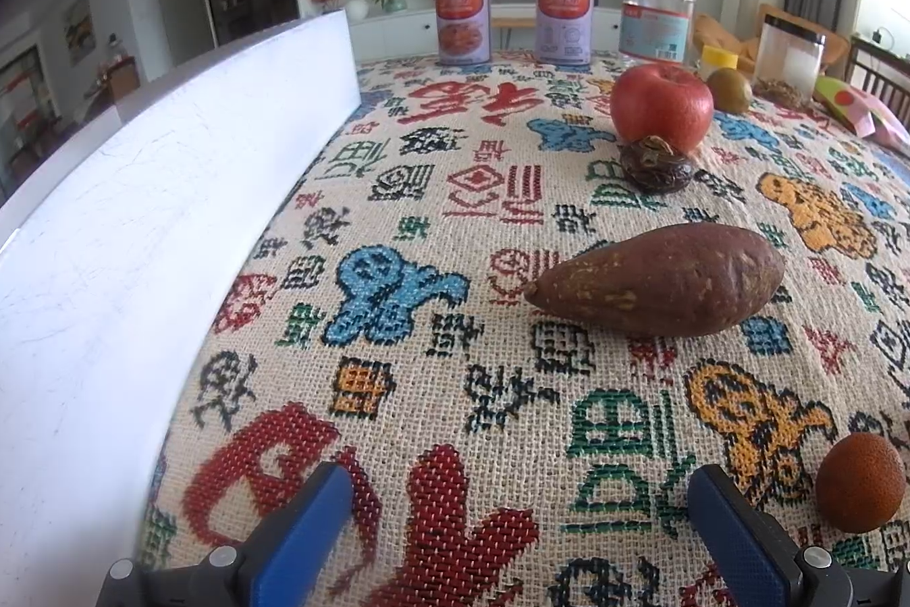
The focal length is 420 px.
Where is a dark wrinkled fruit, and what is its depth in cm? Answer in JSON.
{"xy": [655, 167], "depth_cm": 19.4}
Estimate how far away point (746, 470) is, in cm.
11.3
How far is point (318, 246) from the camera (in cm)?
18.3
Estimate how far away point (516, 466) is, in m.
0.117
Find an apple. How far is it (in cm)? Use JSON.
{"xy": [661, 96], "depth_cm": 19.9}
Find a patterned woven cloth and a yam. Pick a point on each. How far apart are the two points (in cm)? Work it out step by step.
Patterned woven cloth: pixel (456, 377), depth ≈ 13.7 cm
Yam: pixel (657, 289), depth ≈ 12.1 cm
Difference in the image plane ≈ 6.8 cm
Depth difference = 13.7 − 12.1 = 1.6 cm
Straight-line distance = √(difference in the image plane² + depth difference²) = √(6.8² + 1.6²) = 7.0 cm
